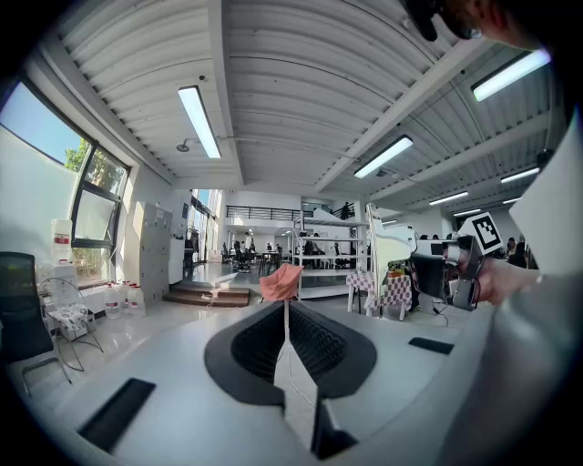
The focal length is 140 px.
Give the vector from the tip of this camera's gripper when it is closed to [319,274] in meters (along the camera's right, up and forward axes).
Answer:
(0.646, -0.852, 2.768)

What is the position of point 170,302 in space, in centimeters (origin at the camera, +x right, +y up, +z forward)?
(-234.1, -138.5, 204.0)

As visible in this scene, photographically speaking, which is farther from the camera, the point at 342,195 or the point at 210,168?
the point at 342,195

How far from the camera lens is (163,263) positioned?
85.51 inches

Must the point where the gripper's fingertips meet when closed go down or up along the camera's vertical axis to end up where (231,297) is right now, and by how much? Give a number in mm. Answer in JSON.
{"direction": "down", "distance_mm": 1319}

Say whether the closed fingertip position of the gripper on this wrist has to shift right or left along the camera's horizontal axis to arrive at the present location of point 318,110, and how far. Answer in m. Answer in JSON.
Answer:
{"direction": "right", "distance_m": 0.358}

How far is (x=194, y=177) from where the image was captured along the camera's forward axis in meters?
2.941

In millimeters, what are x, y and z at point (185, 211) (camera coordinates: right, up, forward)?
(-3226, 664, 3659)

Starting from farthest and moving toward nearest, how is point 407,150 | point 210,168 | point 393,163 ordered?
point 210,168, point 393,163, point 407,150

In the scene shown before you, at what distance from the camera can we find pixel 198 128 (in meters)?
1.192

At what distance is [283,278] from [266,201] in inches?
143.77

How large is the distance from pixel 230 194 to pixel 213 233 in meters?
1.788

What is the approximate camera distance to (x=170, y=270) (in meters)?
2.404

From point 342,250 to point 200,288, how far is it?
506.0 cm

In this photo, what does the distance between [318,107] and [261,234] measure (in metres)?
5.007

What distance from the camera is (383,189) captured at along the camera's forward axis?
11.221 ft

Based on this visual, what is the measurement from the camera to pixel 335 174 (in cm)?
258.9

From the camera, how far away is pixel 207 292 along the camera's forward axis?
8.299 ft

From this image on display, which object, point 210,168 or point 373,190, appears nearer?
point 210,168

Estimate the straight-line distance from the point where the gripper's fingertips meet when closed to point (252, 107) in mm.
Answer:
2079

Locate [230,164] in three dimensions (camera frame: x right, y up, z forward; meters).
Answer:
(-1.240, 1.444, 2.579)

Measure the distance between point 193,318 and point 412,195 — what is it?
623.5 centimetres

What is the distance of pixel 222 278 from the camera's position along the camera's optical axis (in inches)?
141.68

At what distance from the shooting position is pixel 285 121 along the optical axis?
1.576 m

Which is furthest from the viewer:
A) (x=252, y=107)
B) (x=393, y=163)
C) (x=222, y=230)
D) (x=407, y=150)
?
(x=222, y=230)

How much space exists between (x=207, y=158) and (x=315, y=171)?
229.8 cm

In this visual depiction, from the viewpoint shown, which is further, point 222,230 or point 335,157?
point 222,230
